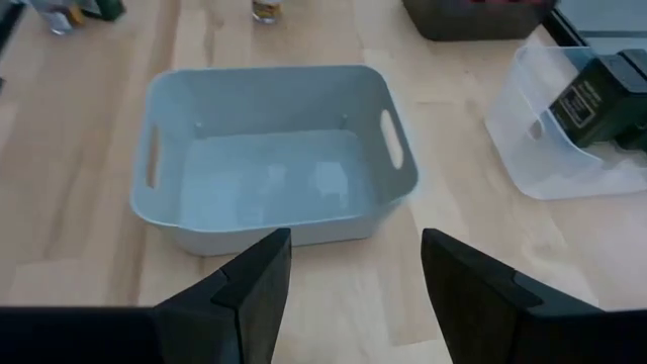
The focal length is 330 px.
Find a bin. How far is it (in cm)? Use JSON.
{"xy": [273, 152], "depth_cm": 32.7}
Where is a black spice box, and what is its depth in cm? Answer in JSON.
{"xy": [590, 96], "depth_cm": 32.5}
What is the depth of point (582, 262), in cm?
29.7
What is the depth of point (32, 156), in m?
0.30
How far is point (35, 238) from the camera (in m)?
0.26
